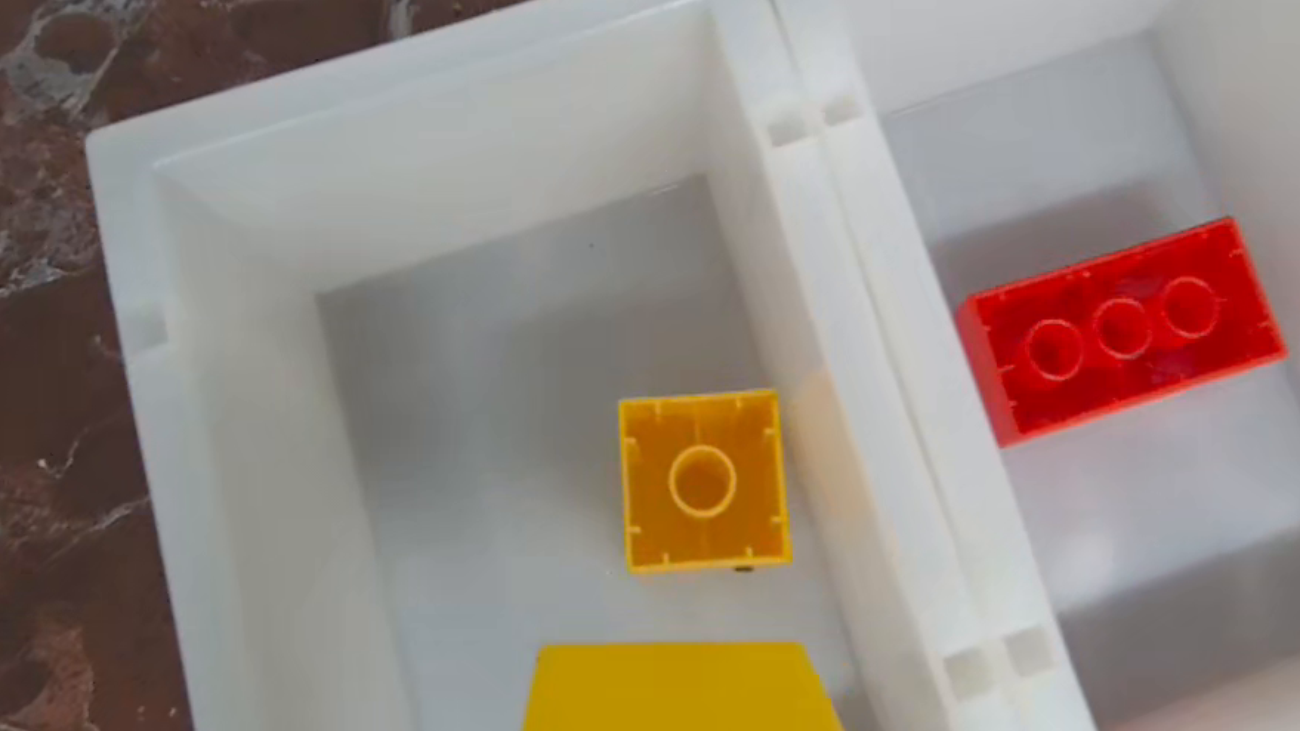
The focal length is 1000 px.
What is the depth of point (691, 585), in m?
0.230
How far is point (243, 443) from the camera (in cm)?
17.3
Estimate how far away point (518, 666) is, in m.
0.226
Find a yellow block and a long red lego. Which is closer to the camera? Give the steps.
Yellow block: at (706, 499), depth: about 19.7 cm
Long red lego: at (1149, 321), depth: about 21.8 cm
Depths: 19.7 < 21.8
Closer to the camera: yellow block
